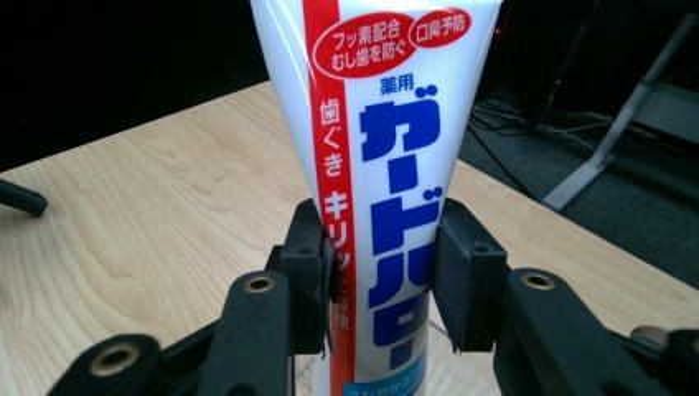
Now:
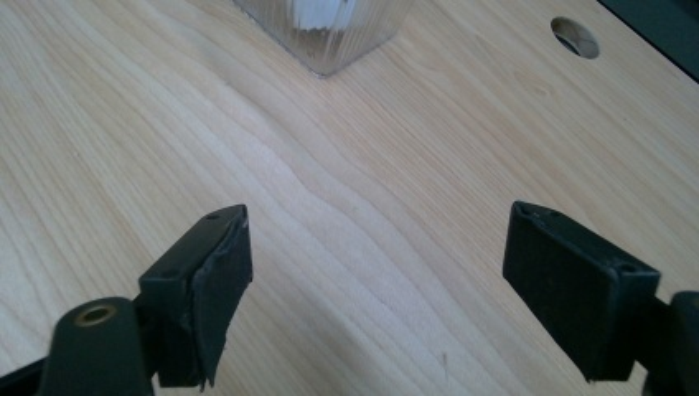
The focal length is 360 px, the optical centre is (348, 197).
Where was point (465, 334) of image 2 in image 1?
out of view
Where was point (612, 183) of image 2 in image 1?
out of view
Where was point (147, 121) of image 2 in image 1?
out of view
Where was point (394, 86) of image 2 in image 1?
out of view
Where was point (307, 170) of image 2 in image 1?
out of view
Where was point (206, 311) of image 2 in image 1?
on the gripper
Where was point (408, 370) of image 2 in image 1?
out of view
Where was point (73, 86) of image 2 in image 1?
out of view
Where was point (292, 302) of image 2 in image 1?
out of view
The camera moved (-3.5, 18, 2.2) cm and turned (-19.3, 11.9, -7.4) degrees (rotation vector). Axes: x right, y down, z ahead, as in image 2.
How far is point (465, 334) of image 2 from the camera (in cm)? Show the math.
In image 1: out of view, so can't triangulate
Depth by eye ~ 16.1 cm
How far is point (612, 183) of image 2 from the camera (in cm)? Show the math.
In image 1: out of view, so can't triangulate
Depth by eye ~ 23.6 cm
